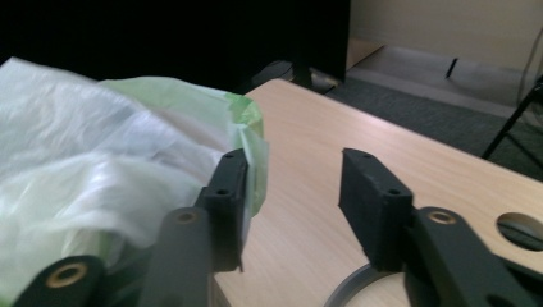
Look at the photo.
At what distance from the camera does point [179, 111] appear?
About 0.170 m.
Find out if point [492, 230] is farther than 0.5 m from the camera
No.
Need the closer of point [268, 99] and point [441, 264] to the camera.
Point [441, 264].
